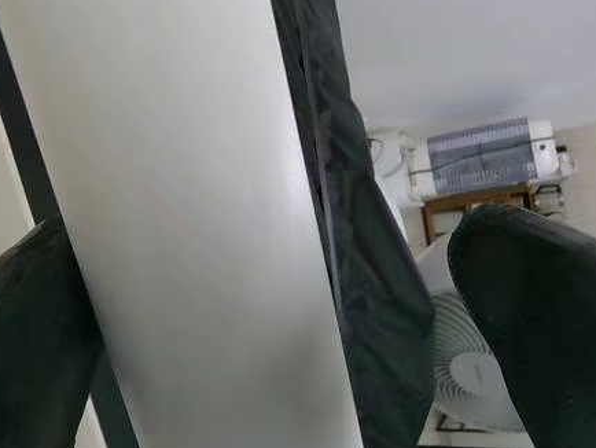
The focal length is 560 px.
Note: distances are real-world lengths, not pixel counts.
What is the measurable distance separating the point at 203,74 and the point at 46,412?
0.045 meters

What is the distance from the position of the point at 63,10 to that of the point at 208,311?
4.2 cm

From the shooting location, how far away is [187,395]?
0.079 metres

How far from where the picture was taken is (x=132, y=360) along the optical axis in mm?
79

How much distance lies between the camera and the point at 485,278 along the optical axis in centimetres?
9.3

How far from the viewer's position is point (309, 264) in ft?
0.254

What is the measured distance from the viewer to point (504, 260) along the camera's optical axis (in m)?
0.088

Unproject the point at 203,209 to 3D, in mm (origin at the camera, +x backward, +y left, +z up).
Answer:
(-71, 12, 2)

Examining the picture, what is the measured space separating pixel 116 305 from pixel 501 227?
5.9cm

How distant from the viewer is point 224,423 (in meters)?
0.079

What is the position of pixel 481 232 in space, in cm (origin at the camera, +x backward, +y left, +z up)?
(-9.4, -3.0, -0.1)

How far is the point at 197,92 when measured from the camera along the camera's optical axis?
0.068 metres

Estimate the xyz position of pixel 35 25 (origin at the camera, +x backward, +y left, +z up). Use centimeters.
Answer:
(-6.3, 3.2, 2.4)

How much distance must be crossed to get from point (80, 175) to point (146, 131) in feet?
0.034

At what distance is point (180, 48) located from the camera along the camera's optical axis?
0.066 meters

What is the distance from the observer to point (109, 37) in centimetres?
6.4

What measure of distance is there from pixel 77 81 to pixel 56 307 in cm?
2.9
